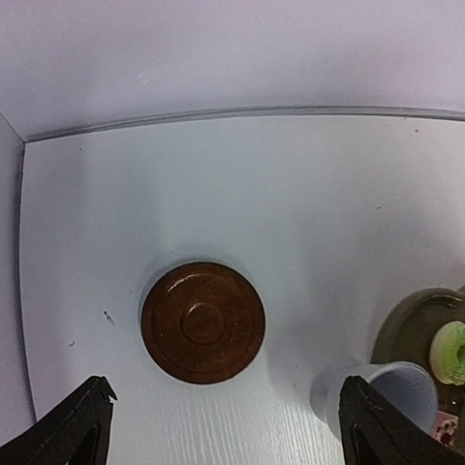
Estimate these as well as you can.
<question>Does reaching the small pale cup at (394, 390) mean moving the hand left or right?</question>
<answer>Right.</answer>
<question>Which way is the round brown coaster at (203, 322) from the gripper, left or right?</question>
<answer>Left.</answer>
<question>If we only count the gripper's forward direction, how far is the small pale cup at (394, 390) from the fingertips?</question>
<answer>84 millimetres.</answer>
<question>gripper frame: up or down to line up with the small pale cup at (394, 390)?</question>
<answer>Down.</answer>
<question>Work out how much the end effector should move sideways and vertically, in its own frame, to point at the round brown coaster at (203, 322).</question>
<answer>Left by 21 millimetres / down by 111 millimetres.</answer>
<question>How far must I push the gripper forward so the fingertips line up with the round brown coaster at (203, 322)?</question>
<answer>160 millimetres.</answer>
